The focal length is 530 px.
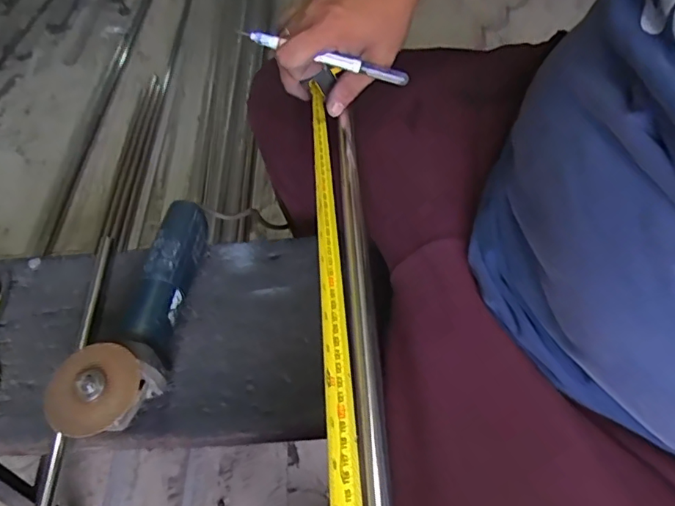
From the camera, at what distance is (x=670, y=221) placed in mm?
253

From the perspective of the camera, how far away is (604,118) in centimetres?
28.3

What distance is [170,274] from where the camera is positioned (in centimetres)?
58.4

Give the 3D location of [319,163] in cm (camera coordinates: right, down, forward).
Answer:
(-1.6, -8.0, 47.0)

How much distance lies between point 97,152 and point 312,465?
94.9 centimetres

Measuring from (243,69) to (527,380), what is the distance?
1319 millimetres

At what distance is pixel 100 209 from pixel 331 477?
110.8cm

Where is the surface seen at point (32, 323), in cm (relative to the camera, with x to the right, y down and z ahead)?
(-37.1, 8.6, 63.0)

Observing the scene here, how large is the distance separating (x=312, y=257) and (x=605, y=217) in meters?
0.405

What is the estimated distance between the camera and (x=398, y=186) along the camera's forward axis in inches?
18.74

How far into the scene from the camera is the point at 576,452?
1.065ft

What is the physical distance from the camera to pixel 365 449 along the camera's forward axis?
1.074 feet

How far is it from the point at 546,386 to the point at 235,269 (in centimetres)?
41.3

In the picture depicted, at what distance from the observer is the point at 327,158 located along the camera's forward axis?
0.479m

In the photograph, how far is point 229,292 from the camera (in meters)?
0.645

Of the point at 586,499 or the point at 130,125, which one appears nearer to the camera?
the point at 586,499

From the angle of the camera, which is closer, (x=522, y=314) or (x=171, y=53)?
(x=522, y=314)

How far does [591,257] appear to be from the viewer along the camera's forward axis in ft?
0.900

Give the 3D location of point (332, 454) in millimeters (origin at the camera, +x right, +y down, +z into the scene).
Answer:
(-3, 120, 315)

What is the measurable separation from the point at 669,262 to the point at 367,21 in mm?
313

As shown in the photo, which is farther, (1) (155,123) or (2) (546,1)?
(2) (546,1)

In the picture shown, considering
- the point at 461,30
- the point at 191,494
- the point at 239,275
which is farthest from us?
the point at 461,30

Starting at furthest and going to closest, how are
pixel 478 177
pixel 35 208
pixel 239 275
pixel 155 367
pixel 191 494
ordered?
1. pixel 35 208
2. pixel 191 494
3. pixel 239 275
4. pixel 155 367
5. pixel 478 177
